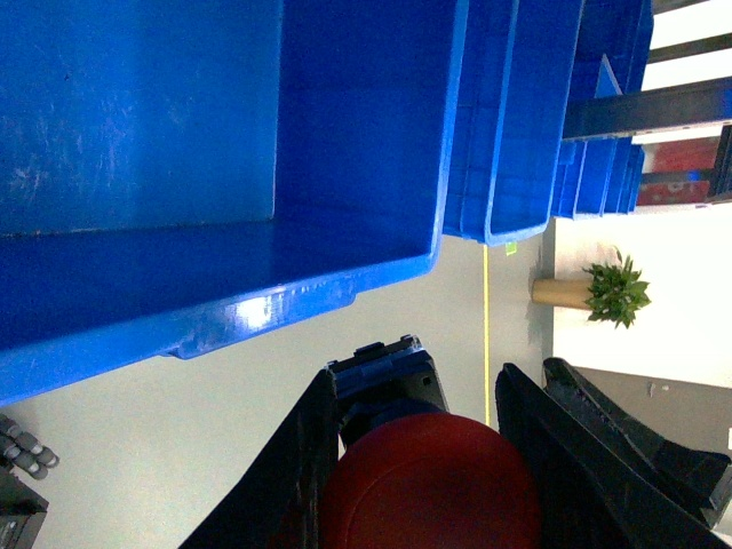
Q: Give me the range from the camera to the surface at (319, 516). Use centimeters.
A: 7.5
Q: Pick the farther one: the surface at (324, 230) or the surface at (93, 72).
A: surface at (324, 230)
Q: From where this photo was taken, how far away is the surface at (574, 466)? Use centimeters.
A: 6.7
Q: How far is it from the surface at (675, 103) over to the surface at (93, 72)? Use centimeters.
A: 73.6
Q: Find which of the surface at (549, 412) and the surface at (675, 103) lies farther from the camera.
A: surface at (675, 103)
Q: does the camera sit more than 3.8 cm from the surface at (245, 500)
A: Yes.
